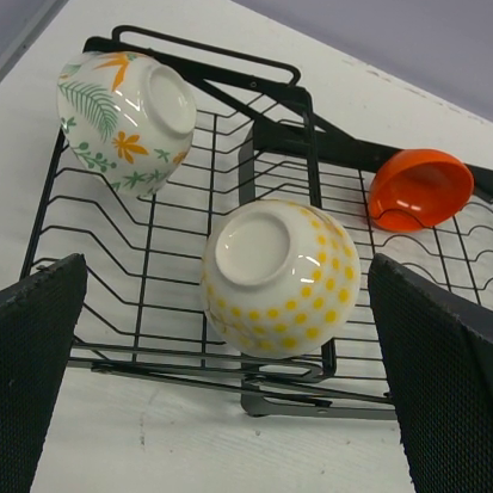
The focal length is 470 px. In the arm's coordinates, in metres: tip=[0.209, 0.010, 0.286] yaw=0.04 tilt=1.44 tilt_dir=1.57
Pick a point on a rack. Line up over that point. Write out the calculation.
Rack: at (156, 266)
Going straight down, the gripper lands at: (126, 427)
Gap right in the picture ≈ 0.009 m
Gap up in the picture ≈ 0.138 m
Picture right, in the arm's axes = (cos(yaw), sin(yaw)) = (cos(0.04), sin(0.04)) = (0.999, 0.040)
Picture up, in the arm's axes = (-sin(yaw), cos(yaw)) = (-0.040, 0.999)
Move = gap right × picture right + gap up × picture up = 0.009 × (0.999, 0.040) + 0.138 × (-0.040, 0.999) = (0.003, 0.138) m
Goal = tip + move = (0.209, 0.010) + (0.003, 0.138) = (0.212, 0.148) m
Length of the move = √(0.003² + 0.138²) = 0.138 m
Lined up before the move (within 0.02 m)? 0.138 ≥ 0.02, so no
